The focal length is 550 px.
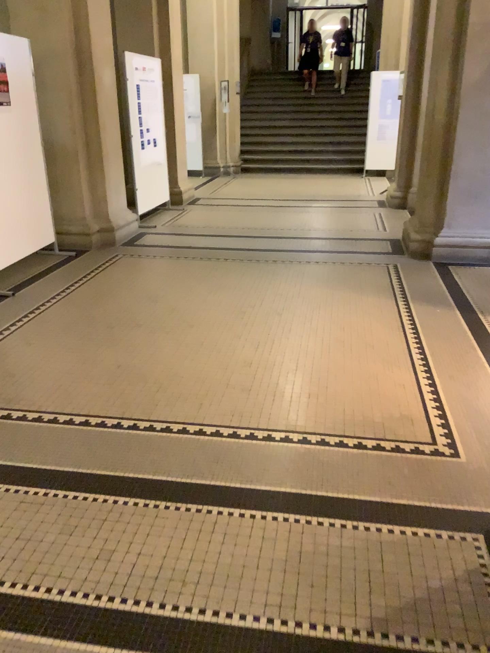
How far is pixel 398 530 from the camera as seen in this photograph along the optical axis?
6.20 ft

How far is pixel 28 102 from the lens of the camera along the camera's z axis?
4742 millimetres

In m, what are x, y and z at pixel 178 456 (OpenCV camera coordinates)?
(-0.28, 0.58, 2.32)

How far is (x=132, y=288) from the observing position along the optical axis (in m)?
4.42

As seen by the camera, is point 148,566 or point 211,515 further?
point 211,515

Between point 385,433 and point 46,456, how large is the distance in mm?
1485

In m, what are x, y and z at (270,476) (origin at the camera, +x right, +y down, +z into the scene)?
(0.11, 0.63, 2.18)

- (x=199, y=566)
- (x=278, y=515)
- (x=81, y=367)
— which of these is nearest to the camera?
(x=199, y=566)

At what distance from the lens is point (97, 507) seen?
2.02m

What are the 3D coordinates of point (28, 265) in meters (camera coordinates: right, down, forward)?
(-1.94, -0.49, 4.90)

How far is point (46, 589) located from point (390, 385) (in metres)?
1.88

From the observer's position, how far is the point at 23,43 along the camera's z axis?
4680 millimetres

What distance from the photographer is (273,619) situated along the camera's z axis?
156cm

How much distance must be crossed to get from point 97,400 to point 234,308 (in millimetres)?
1445

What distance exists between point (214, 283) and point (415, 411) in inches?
89.8

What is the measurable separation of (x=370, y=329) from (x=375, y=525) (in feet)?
5.93

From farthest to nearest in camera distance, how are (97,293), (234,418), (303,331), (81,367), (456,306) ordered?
1. (97,293)
2. (456,306)
3. (303,331)
4. (81,367)
5. (234,418)

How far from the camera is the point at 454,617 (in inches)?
61.8

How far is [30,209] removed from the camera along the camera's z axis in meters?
4.88

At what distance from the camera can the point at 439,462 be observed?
2252 mm

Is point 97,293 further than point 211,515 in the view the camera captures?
Yes

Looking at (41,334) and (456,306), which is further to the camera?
(456,306)

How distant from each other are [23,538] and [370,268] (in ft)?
12.1
